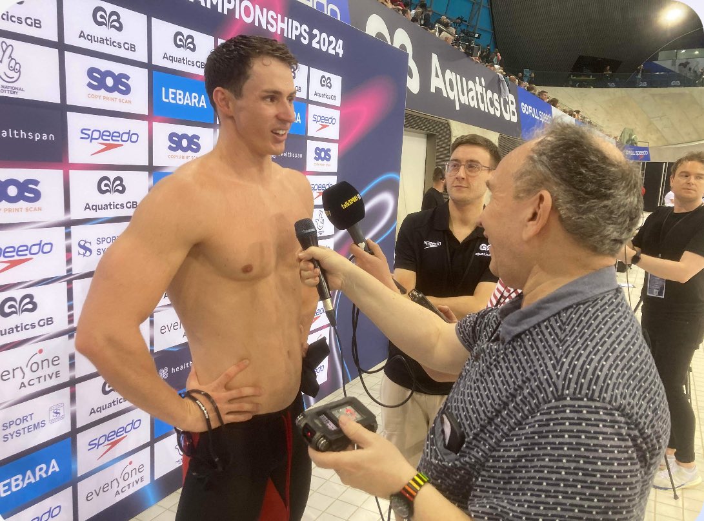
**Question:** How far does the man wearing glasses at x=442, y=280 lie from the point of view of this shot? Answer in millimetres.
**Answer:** 1767 mm

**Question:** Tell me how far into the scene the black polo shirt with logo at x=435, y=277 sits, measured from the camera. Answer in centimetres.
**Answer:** 177.3 cm

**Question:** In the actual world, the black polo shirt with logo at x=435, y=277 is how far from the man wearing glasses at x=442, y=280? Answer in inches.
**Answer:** 0.9 in

